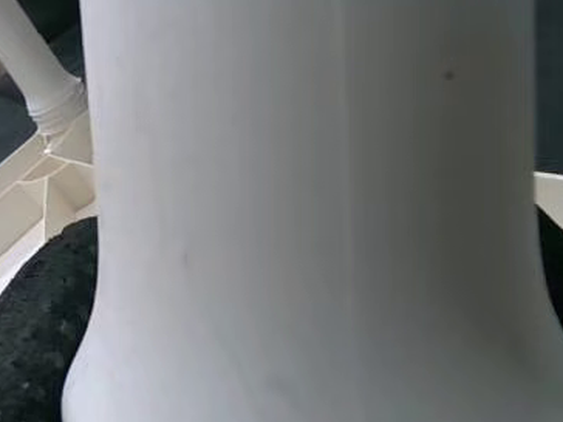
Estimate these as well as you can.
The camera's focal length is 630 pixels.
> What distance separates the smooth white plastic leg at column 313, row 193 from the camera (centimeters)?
5.8
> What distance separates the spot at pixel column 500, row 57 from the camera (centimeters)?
5.9
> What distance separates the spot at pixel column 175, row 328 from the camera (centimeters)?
6.3
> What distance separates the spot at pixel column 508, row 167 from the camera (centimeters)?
6.4
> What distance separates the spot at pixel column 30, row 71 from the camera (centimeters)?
46.2
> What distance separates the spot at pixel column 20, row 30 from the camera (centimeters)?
45.0
